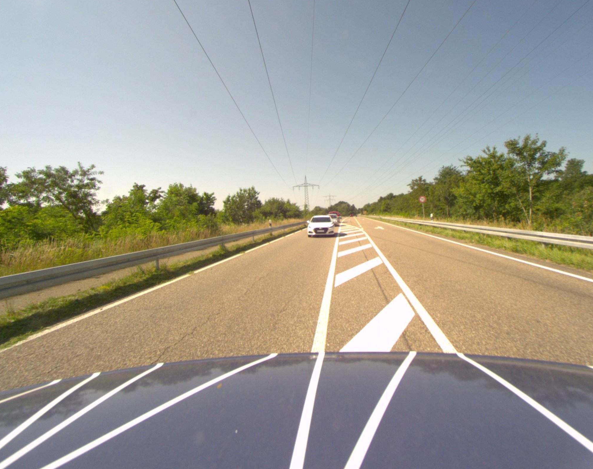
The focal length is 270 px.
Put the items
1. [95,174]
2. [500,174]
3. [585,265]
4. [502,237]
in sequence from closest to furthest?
[585,265] → [502,237] → [500,174] → [95,174]

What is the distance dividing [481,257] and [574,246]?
7.83 ft

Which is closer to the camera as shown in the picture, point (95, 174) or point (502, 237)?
point (502, 237)

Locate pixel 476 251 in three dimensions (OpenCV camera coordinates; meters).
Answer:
(7.03, 0.65, 9.87)

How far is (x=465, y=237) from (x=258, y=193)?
138 feet

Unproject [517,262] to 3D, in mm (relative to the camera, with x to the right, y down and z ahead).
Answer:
(6727, 855, 7618)

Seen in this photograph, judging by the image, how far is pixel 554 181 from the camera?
15.4 m

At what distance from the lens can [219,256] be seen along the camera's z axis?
1100 cm

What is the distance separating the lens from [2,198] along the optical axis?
1493 cm

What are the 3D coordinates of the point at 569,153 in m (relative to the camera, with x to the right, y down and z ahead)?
(16.65, -4.90, 14.53)

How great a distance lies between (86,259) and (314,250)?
8.06 metres

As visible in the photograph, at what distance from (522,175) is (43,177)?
3212 centimetres

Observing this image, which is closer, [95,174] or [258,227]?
[95,174]

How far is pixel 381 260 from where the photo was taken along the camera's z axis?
30.6ft

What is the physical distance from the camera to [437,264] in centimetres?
789

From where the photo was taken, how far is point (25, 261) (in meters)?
8.50

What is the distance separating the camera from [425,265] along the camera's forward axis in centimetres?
784

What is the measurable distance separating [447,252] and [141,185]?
2414cm

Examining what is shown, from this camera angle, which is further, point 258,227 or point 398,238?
point 258,227

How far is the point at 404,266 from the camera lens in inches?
306

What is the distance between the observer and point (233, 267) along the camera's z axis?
9128mm

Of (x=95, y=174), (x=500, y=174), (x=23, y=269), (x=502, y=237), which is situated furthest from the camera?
(x=95, y=174)

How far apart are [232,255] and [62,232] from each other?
687 centimetres
